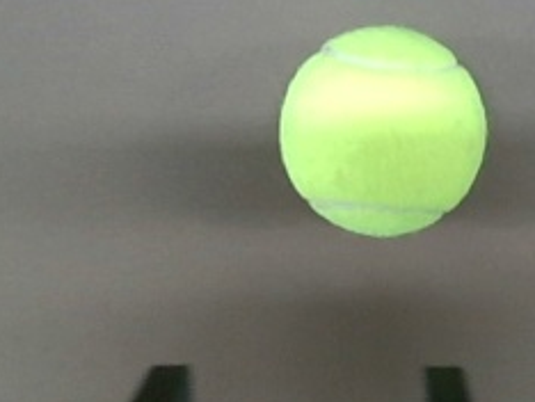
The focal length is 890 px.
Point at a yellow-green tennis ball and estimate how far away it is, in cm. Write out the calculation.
Pixel: (380, 129)
Opposite edges: (384, 26), (384, 236)
Apparent span = 236 - 26 = 210 px
True span: about 6.6 cm
Distance from the camera = focal length * true span / apparent span = 890 * 6.6 / 210 = 28.0 cm
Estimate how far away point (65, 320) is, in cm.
32.4
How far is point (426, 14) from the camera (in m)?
0.307
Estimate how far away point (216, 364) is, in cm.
32.4
